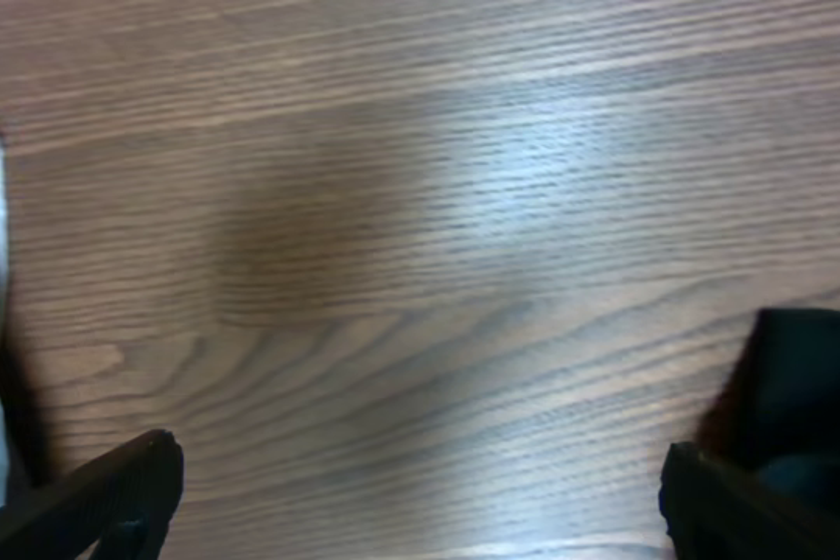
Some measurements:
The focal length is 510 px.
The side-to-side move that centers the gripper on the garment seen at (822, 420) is 17 cm to the right.
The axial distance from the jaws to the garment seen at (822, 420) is 10 cm.
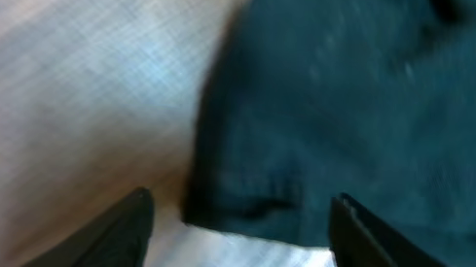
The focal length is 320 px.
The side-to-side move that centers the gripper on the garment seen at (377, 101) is 6 cm to the right.
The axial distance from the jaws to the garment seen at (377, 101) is 6 cm.
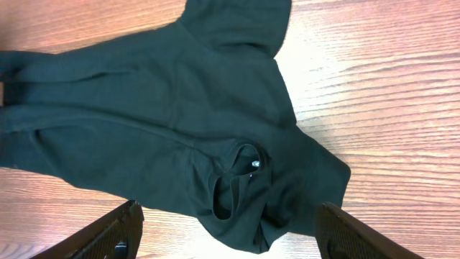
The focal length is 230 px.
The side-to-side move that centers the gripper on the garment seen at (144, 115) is 14 cm to the left.
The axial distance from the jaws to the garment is 29 cm.
